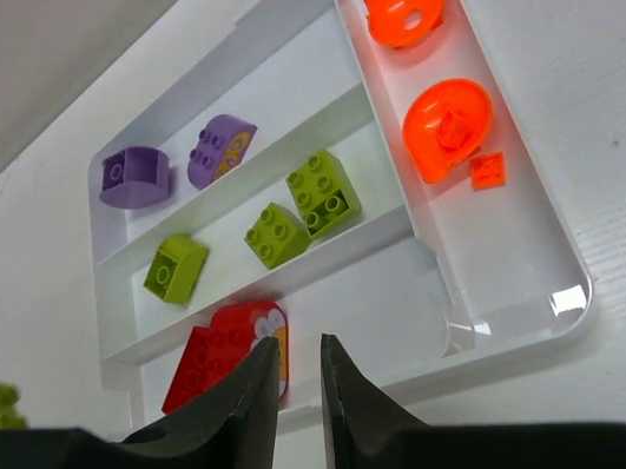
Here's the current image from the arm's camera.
If the small lime green brick at (173, 273) gets towed away from the middle of the image, which side goes last, right or left? Right.
Starting from the middle of the photo, should the arm slide right or left to touch the small lime green brick at (173, 273)? Left.
